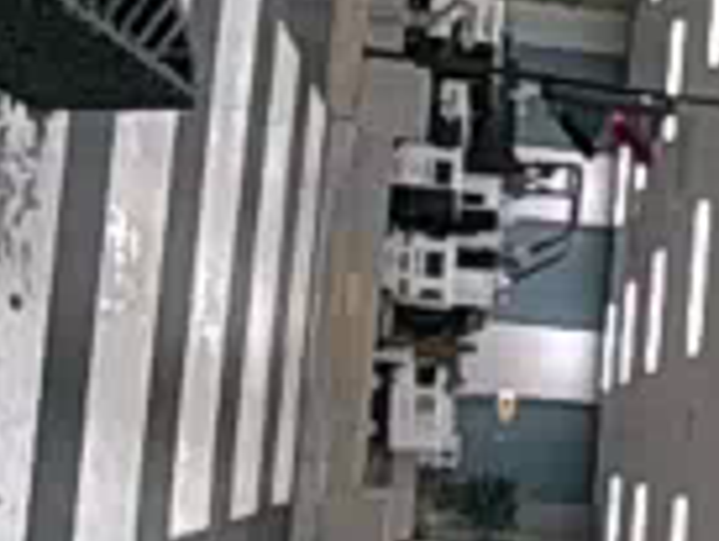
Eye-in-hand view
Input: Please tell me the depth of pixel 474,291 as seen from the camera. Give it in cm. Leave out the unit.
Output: 1024
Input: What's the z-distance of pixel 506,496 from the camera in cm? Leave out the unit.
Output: 1353
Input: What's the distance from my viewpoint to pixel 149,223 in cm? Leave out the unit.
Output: 379
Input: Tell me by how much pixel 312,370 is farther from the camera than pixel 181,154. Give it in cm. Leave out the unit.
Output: 279
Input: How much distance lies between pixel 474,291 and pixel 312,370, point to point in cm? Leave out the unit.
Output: 363
